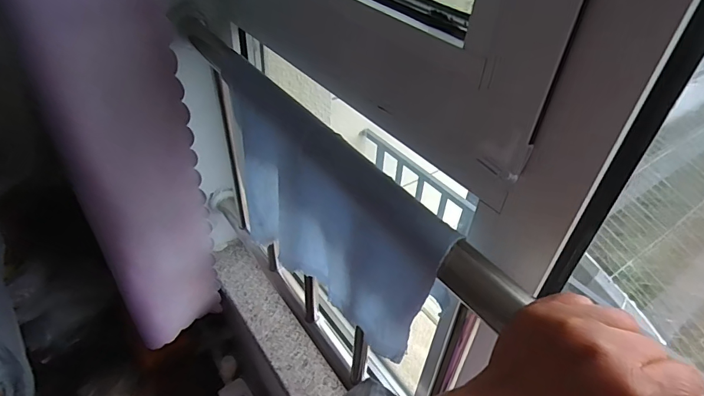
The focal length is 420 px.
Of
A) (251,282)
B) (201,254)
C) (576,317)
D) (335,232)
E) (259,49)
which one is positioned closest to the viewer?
(576,317)

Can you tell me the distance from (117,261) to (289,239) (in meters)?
0.326

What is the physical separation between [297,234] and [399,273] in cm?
19.7

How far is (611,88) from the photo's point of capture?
0.778 ft

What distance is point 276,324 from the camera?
80.9cm

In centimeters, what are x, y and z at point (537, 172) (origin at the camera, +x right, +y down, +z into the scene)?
(12.9, -1.8, 29.6)

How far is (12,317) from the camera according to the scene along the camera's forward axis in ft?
2.687

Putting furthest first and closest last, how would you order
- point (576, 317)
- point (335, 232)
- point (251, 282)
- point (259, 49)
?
point (251, 282) → point (259, 49) → point (335, 232) → point (576, 317)

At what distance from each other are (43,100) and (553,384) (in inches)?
25.07

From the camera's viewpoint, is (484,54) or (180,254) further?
(180,254)

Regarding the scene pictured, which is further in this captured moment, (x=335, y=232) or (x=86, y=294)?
(x=86, y=294)

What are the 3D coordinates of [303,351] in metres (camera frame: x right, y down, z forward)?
(-0.089, 0.281, 0.776)

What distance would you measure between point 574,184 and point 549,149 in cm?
2.8

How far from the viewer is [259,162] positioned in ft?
1.873

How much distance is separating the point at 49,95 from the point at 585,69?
0.596 meters

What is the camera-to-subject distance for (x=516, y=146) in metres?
0.287

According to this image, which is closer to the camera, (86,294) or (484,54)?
(484,54)

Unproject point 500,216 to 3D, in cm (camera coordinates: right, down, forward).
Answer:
(11.8, 1.5, 33.7)

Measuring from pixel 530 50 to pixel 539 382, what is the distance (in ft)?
0.636

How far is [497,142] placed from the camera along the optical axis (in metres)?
0.296

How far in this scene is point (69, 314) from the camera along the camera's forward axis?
2.881ft

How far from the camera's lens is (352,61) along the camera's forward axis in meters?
0.420

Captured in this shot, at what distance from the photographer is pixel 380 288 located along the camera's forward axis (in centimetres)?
40.5
